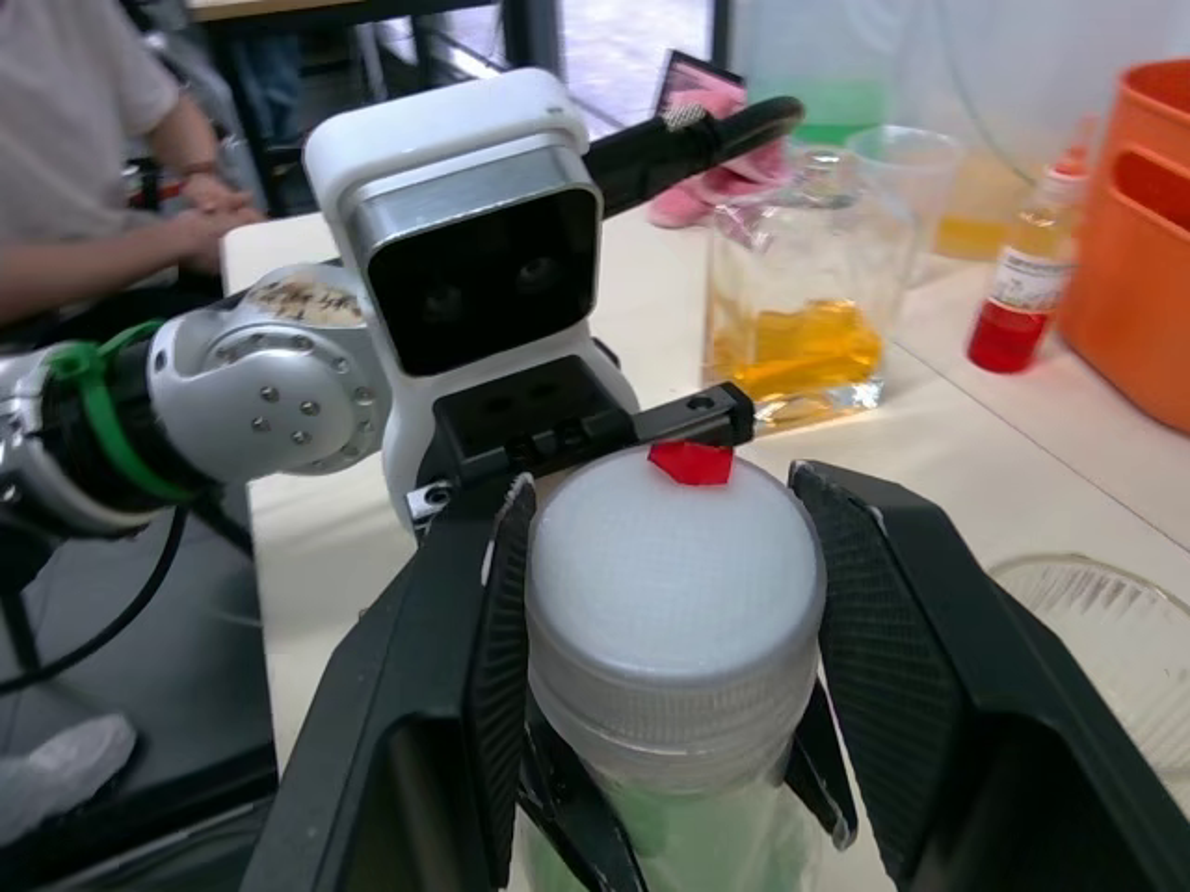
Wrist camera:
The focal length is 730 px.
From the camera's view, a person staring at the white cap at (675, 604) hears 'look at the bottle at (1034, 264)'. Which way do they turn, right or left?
right
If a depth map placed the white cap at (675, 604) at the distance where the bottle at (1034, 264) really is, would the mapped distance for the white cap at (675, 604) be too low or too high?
too high
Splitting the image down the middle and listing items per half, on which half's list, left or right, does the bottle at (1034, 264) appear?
right
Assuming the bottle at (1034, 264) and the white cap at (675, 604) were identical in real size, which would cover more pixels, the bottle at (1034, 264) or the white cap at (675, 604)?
the white cap
